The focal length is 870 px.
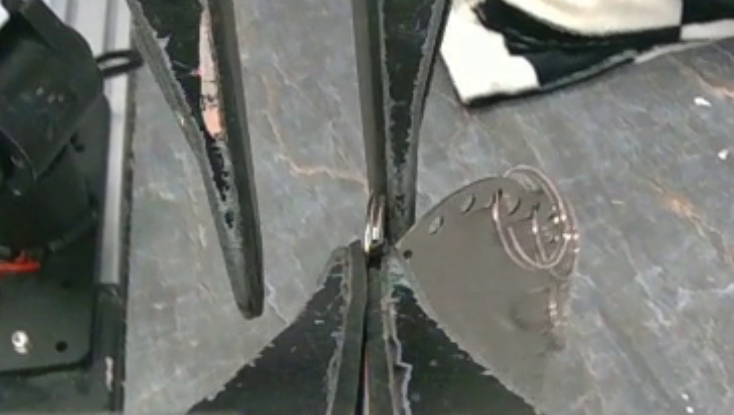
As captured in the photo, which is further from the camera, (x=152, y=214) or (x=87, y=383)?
(x=152, y=214)

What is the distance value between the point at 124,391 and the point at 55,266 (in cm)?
8.4

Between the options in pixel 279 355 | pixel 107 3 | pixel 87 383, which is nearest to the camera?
pixel 279 355

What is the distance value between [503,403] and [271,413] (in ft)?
0.070

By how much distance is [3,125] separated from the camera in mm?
397

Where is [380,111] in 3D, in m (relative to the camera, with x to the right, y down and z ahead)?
(0.002, -0.018, 0.159)

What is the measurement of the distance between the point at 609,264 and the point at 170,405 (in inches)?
10.13

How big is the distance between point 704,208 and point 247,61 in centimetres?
31.8

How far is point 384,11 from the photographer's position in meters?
0.149

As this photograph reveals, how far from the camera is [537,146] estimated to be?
56.2 centimetres

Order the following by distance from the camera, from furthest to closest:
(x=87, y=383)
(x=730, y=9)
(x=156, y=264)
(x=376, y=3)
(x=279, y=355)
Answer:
(x=730, y=9), (x=156, y=264), (x=87, y=383), (x=376, y=3), (x=279, y=355)

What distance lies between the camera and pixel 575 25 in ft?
1.895

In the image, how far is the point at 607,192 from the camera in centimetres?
54.0

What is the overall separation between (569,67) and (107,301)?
334 mm

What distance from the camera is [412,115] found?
0.159 m

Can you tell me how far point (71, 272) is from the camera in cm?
49.1

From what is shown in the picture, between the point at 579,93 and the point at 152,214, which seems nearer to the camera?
the point at 152,214

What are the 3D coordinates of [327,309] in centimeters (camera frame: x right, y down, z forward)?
(-0.5, 1.3, 11.2)

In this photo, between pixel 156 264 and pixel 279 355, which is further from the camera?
pixel 156 264

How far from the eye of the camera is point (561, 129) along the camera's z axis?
1.871 ft

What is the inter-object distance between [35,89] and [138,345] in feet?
0.489

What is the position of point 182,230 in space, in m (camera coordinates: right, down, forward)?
(-0.110, 0.013, 0.523)

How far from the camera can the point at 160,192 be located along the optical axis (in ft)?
1.773
